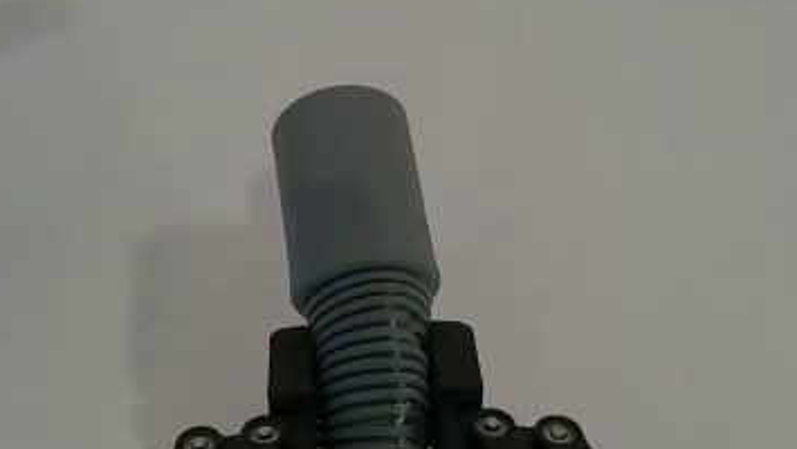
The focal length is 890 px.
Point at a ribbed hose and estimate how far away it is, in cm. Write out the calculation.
Pixel: (367, 315)
Opposite edges: (323, 405), (428, 404)
Apparent size = √((428 - 323)² + (405 - 404)²) = 105 px
True size ≈ 1.9 cm
Distance = focal length · true size / apparent size = 890 · 1.9 / 105 = 16.1 cm
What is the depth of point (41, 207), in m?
0.280
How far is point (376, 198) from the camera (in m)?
0.170
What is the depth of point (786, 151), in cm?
30.2
